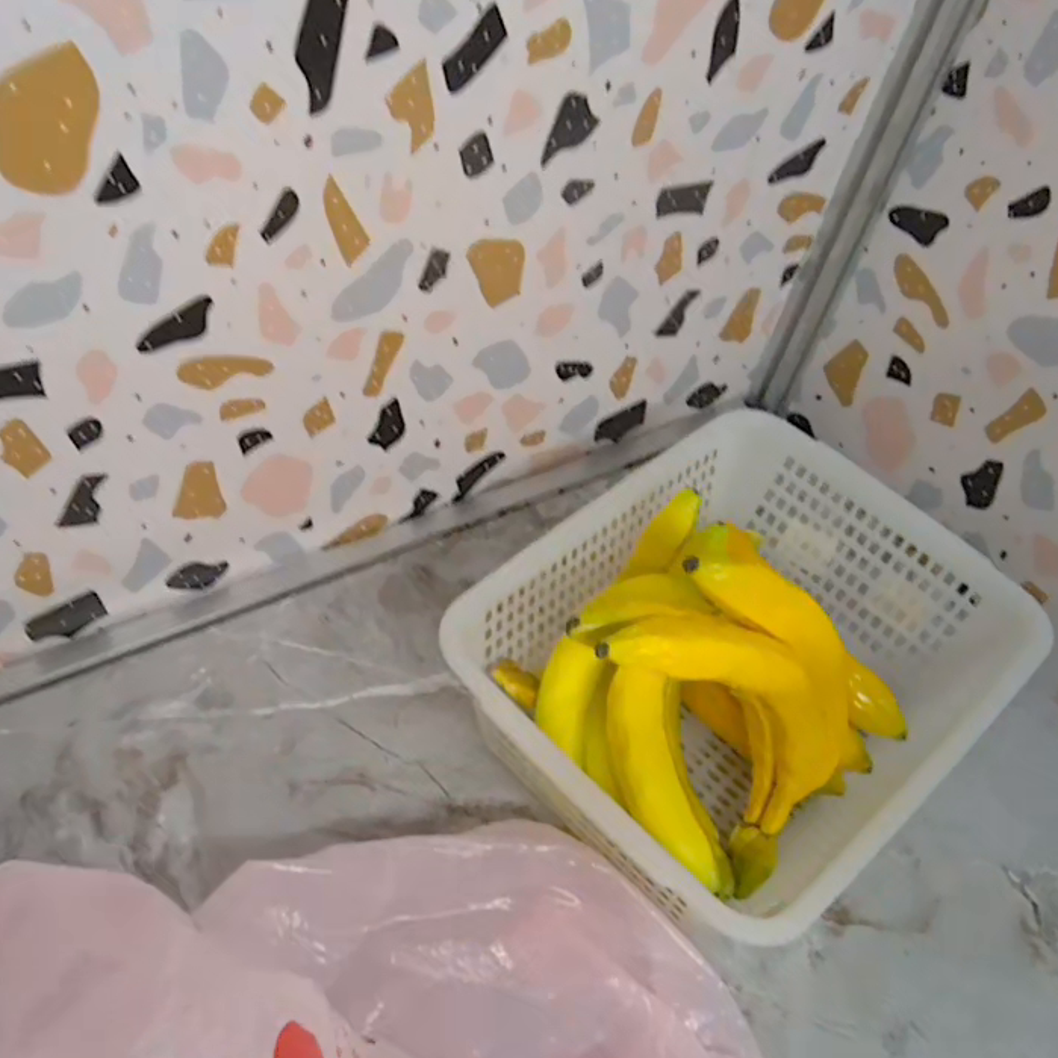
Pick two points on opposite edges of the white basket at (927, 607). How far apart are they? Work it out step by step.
Real size: about 27.1 cm
Opposite edges: (571, 515), (913, 811)
Apparent size = sqrt((913 - 571)^2 + (811 - 515)^2) = 452 px
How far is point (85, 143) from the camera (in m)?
0.50
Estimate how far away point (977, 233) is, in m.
0.75
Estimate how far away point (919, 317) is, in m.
0.81
